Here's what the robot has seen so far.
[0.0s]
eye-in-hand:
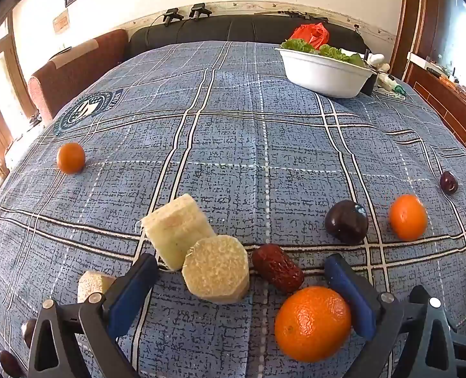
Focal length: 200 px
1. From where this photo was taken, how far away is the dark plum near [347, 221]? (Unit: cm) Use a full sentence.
From the lens, the dark plum near [347, 221] is about 10.4 cm away.
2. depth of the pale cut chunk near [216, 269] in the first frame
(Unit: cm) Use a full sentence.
The estimated depth of the pale cut chunk near [216, 269] in the first frame from the camera is 8.0 cm.
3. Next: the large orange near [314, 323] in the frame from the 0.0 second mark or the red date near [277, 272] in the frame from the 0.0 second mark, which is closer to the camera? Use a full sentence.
Weighing the large orange near [314, 323] in the frame from the 0.0 second mark against the red date near [277, 272] in the frame from the 0.0 second mark for camera distance, the nearer is the large orange.
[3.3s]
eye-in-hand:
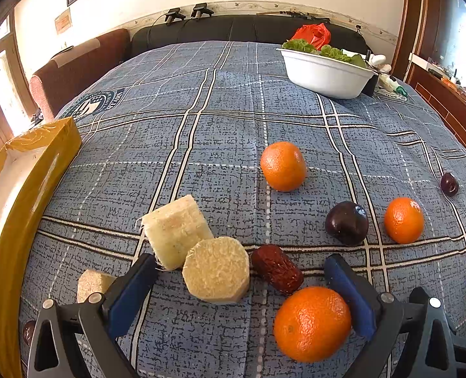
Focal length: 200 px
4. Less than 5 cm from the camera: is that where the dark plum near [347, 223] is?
No
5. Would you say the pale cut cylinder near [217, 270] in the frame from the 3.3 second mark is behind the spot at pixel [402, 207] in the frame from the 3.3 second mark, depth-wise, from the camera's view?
No
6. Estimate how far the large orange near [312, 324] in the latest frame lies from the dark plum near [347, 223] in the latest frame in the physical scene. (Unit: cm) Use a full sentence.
The vector from the dark plum near [347, 223] in the latest frame to the large orange near [312, 324] in the latest frame has a length of 6.4 cm.
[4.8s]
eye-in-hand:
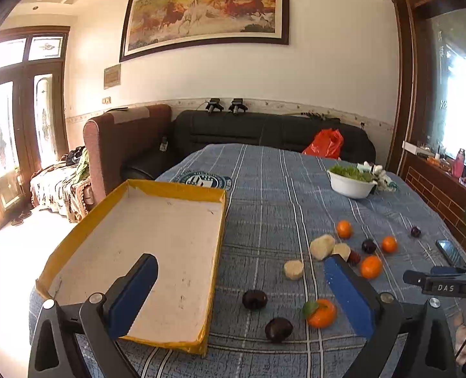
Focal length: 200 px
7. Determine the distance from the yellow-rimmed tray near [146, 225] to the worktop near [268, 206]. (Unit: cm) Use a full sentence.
Between the yellow-rimmed tray near [146, 225] and the worktop near [268, 206], the distance is 25.4 cm.
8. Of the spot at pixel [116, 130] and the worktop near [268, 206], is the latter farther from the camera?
No
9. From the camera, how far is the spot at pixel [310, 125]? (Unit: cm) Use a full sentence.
The spot at pixel [310, 125] sits 154.8 cm from the camera.
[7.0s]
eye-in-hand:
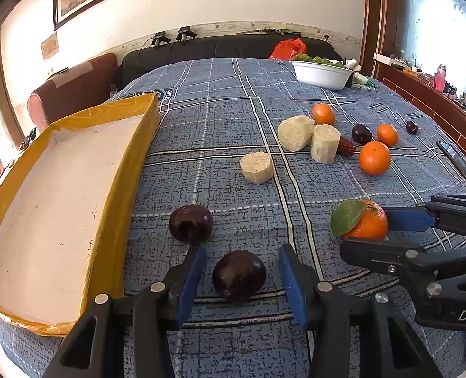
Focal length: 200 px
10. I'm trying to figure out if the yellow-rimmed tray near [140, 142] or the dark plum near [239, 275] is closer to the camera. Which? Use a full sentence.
Of the yellow-rimmed tray near [140, 142] and the dark plum near [239, 275], nearest the camera position is the dark plum.
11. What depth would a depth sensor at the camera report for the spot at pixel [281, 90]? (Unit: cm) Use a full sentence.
Seen from the camera, the spot at pixel [281, 90] lies at a depth of 35.1 cm.
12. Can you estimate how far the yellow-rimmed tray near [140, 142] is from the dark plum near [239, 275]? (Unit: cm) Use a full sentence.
Taking depth into account, the dark plum near [239, 275] and the yellow-rimmed tray near [140, 142] are 15.6 cm apart.
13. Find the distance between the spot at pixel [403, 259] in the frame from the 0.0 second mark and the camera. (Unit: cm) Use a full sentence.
The estimated depth of the spot at pixel [403, 259] in the frame from the 0.0 second mark from the camera is 9.8 cm.
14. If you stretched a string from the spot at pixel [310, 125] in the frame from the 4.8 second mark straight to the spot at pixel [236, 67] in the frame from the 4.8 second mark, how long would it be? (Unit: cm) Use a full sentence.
The spot at pixel [236, 67] in the frame from the 4.8 second mark lies at a distance from the spot at pixel [310, 125] in the frame from the 4.8 second mark of about 87.3 cm.
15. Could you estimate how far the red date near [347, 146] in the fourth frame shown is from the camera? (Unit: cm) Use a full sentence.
Relative to the camera, the red date near [347, 146] in the fourth frame shown sits at a depth of 18.9 cm.
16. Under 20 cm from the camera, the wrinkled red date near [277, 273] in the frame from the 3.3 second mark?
Yes
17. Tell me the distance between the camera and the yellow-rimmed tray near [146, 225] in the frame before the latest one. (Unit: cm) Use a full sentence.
The camera sees the yellow-rimmed tray near [146, 225] in the frame before the latest one at a depth of 32.8 cm.
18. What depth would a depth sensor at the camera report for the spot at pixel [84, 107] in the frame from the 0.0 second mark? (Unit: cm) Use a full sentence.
From the lens, the spot at pixel [84, 107] in the frame from the 0.0 second mark is about 27.8 cm away.
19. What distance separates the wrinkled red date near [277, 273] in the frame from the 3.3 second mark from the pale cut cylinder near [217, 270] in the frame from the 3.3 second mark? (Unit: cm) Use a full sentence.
A straight line from the wrinkled red date near [277, 273] in the frame from the 3.3 second mark to the pale cut cylinder near [217, 270] in the frame from the 3.3 second mark would be 3.2 cm long.
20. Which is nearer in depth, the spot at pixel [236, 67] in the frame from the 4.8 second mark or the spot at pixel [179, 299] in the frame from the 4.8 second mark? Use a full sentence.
Of the spot at pixel [236, 67] in the frame from the 4.8 second mark and the spot at pixel [179, 299] in the frame from the 4.8 second mark, the camera is closer to the spot at pixel [179, 299] in the frame from the 4.8 second mark.
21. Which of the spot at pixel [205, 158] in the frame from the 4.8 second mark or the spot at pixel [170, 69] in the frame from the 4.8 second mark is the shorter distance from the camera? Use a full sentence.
Weighing the spot at pixel [205, 158] in the frame from the 4.8 second mark against the spot at pixel [170, 69] in the frame from the 4.8 second mark for camera distance, the nearer is the spot at pixel [205, 158] in the frame from the 4.8 second mark.
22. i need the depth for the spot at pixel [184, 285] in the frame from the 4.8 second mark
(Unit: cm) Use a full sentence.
The spot at pixel [184, 285] in the frame from the 4.8 second mark lies at roughly 22.7 cm from the camera.
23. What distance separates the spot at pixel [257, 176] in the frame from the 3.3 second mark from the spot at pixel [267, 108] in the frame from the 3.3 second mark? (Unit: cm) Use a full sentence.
The spot at pixel [257, 176] in the frame from the 3.3 second mark and the spot at pixel [267, 108] in the frame from the 3.3 second mark are 11.0 cm apart.
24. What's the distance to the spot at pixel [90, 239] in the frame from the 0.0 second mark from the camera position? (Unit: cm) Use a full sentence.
The spot at pixel [90, 239] in the frame from the 0.0 second mark lies at roughly 11.9 cm from the camera.
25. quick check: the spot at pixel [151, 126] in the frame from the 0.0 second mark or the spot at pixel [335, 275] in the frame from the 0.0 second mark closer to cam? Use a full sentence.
Between the spot at pixel [151, 126] in the frame from the 0.0 second mark and the spot at pixel [335, 275] in the frame from the 0.0 second mark, the one closer to the camera is the spot at pixel [335, 275] in the frame from the 0.0 second mark.
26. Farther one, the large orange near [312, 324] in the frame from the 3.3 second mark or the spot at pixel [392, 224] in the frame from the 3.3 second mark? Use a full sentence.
For the large orange near [312, 324] in the frame from the 3.3 second mark versus the spot at pixel [392, 224] in the frame from the 3.3 second mark, the deeper object is the spot at pixel [392, 224] in the frame from the 3.3 second mark.
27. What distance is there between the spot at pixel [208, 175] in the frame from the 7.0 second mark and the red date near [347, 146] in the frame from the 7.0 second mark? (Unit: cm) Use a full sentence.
The spot at pixel [208, 175] in the frame from the 7.0 second mark and the red date near [347, 146] in the frame from the 7.0 second mark sit about 15.2 cm from each other.
